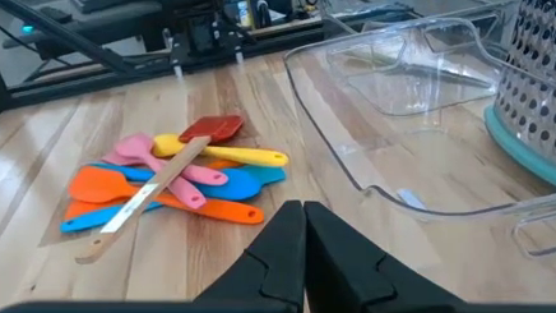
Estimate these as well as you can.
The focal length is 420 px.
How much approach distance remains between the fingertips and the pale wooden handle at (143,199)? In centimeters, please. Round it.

20

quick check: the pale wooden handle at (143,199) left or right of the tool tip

left

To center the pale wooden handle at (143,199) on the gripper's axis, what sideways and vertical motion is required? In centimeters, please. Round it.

left: 11, down: 10

